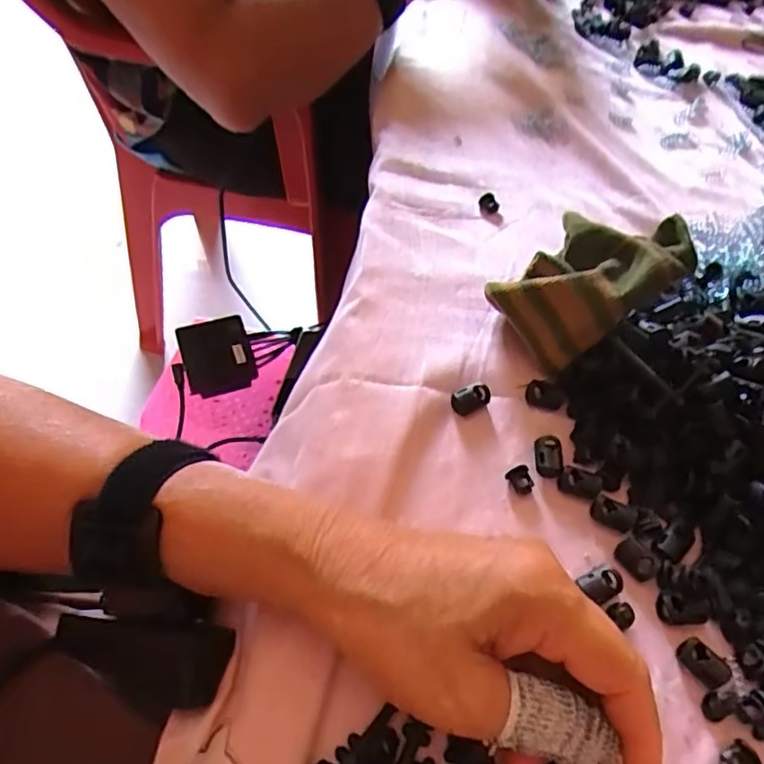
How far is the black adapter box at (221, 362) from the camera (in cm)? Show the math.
Opposite edges: (209, 320), (227, 393)
Real span: about 8.7 cm
Span in pixels = sqrt((227 - 209)^2 + (393 - 320)^2) = 75 px
Focal length: about 600 px
Distance from the camera = focal length * real span / span in pixels = 600 * 8.7 / 75 = 69.6 cm
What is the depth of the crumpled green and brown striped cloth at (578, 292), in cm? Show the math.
Opposite edges: (516, 333), (677, 214)
Real span: about 11.2 cm
Span in pixels = sqrt((677 - 516)^2 + (333 - 214)^2) = 200 px
Distance from the camera = focal length * real span / span in pixels = 600 * 11.2 / 200 = 33.6 cm
